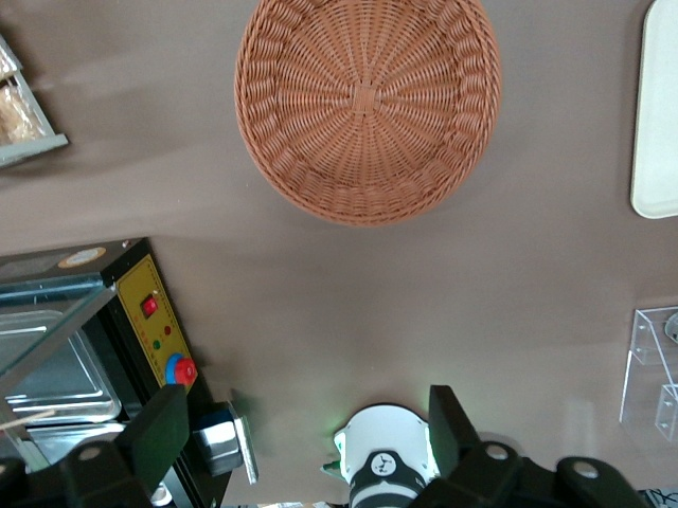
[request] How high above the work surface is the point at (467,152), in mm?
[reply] Relative to the work surface, the height of the point at (467,152) is 51 mm.
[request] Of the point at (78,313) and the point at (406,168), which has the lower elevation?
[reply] The one that's lower is the point at (406,168).
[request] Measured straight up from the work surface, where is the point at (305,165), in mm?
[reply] Measured up from the work surface, the point at (305,165) is at 15 mm.
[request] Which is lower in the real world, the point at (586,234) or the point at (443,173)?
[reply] Of the point at (586,234) and the point at (443,173), the point at (586,234) is lower.
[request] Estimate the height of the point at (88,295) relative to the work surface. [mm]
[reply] Measured up from the work surface, the point at (88,295) is at 140 mm.
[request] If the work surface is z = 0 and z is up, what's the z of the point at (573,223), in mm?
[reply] The point at (573,223) is 0 mm above the work surface.
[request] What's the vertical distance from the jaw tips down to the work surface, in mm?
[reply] The fingertips are 416 mm off the work surface.
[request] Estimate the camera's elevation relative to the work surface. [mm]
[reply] The lens's height over the work surface is 539 mm.
